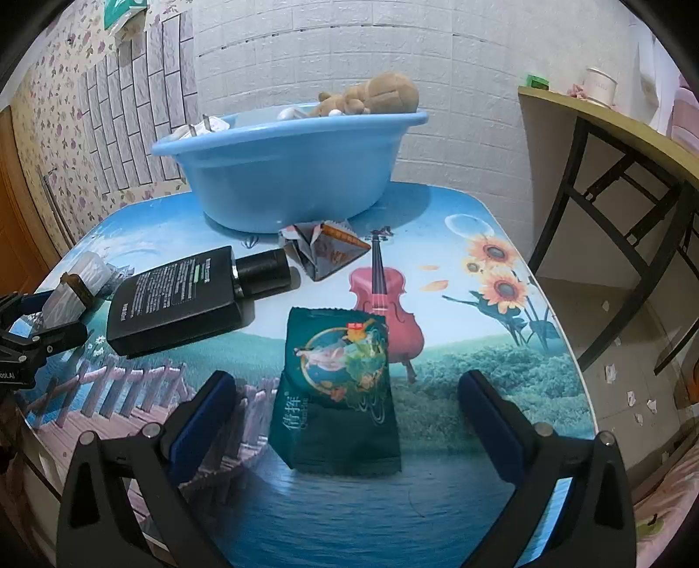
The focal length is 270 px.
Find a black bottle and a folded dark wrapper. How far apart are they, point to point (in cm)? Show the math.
Black bottle: at (184, 302), depth ~ 12.3 cm
Folded dark wrapper: at (326, 251), depth ~ 16.4 cm
Offset across the image ~ 7.9 cm
Depth offset = 16.4 - 12.3 = 4.1 cm
Straight-line distance = sqrt(offset across the image**2 + depth offset**2) = sqrt(7.9**2 + 4.1**2) = 8.9 cm
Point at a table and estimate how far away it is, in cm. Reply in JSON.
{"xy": [472, 363], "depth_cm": 12.2}
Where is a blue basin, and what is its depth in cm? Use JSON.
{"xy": [284, 175], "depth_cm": 15.4}
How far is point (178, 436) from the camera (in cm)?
6.1
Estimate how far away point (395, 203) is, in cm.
25.3
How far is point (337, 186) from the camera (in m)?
0.174
